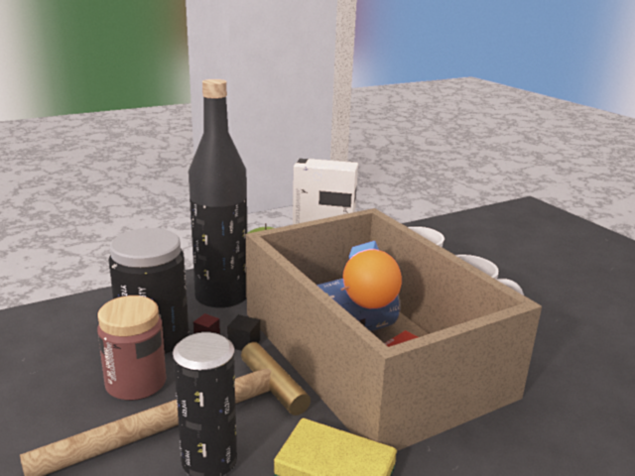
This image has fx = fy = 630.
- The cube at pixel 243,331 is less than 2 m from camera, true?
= yes
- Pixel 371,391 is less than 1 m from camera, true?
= yes
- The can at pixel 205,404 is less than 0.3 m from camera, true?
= no
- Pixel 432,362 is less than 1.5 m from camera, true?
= yes
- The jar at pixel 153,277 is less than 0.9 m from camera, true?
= yes
